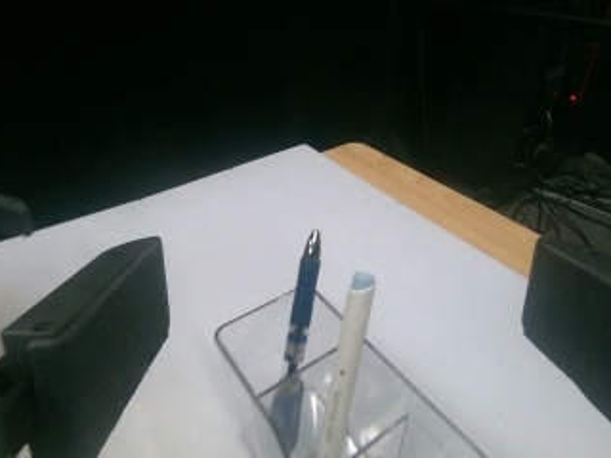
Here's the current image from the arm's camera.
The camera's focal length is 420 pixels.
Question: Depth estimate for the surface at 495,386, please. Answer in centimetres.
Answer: 29.9 centimetres

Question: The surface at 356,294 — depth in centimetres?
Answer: 19.7 centimetres

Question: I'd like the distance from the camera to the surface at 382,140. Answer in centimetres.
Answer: 151.7 centimetres

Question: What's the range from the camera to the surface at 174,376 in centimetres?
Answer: 31.2 centimetres

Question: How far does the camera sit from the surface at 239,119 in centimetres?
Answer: 105.4 centimetres

